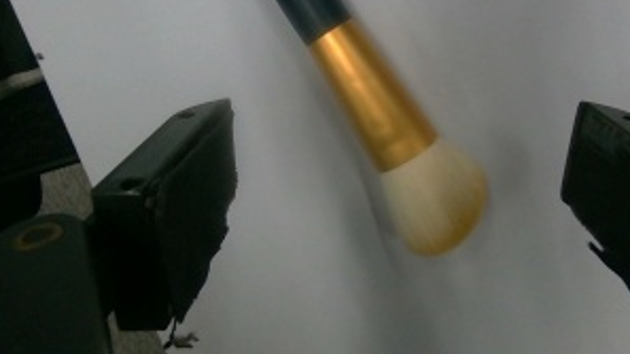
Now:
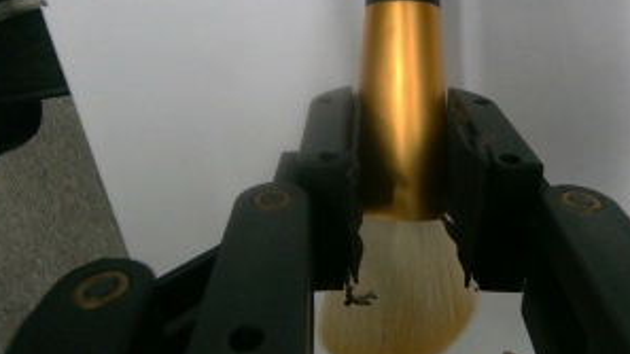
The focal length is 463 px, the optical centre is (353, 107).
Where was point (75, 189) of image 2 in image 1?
hidden
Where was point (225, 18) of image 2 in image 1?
[208, 50]
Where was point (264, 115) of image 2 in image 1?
[253, 136]
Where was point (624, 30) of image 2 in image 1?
[570, 14]
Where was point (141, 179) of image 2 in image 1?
hidden
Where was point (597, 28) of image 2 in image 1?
[545, 15]
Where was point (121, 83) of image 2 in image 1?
[117, 123]
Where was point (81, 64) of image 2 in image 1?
[78, 110]
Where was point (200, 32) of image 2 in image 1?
[186, 66]
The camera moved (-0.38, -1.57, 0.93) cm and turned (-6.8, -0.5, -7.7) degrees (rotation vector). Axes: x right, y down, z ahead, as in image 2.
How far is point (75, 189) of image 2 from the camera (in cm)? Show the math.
Same point in image 1: hidden, so can't triangulate
Estimated depth ≈ 83.7 cm
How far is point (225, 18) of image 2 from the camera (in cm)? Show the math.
Same point in image 1: (208, 50)
Lens distortion: small
Corrected for the turn = (208, 50) rotated by (6.8, 0.5, 7.7) degrees = (222, -26)
Parallax in y = -26 − 18 = -44 px
Pixels from centre = -26 − 107 = -133 px
Depth = (focal length × move down − pixels from centre × move ahead) / parallax = (463 × (-1.57) − (-133) × 0.93) / (-44) = (-726.91 − (-123.69)) / (-44) = -603.22 / (-44) = 13.7 cm
